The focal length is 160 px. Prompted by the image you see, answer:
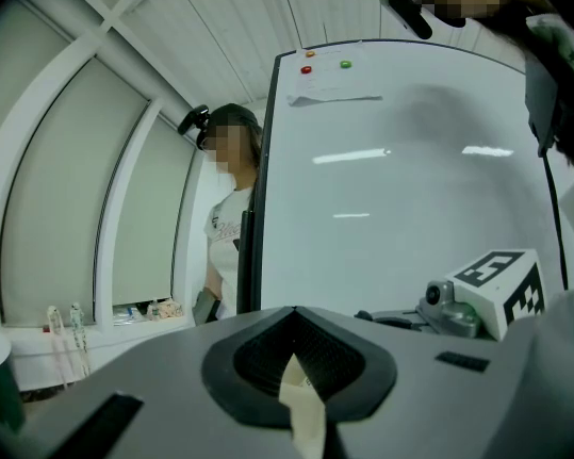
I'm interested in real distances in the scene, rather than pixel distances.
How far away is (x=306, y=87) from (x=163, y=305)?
78.67 inches

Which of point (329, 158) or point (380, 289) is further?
point (329, 158)

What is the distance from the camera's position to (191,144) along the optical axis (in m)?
1.676

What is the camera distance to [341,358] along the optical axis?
0.061 meters

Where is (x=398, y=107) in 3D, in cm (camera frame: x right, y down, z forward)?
(16.9, -19.1, 18.0)

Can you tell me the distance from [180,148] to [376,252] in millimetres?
2120

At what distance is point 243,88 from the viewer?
1303mm

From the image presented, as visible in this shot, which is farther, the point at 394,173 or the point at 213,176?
the point at 213,176

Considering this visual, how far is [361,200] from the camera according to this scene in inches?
7.47

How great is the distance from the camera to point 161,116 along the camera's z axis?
1.192m

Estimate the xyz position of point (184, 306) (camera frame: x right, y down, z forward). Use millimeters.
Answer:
(-1077, 797, 1438)

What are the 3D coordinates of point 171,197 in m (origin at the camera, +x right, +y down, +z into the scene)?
(-1.239, -0.346, 1.523)

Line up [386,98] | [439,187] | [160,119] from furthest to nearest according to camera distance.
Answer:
[160,119]
[386,98]
[439,187]

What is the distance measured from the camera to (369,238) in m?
0.182

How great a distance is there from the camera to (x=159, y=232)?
139.6 centimetres

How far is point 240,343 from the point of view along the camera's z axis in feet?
0.203

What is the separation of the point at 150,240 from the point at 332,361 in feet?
6.008

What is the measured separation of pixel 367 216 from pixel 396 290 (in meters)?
0.097

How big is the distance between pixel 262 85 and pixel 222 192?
1.230 m

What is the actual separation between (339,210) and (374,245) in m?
0.062

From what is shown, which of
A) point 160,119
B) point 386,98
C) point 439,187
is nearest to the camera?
point 439,187

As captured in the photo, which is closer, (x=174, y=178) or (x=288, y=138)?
(x=288, y=138)

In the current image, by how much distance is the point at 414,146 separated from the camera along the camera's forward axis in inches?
6.63
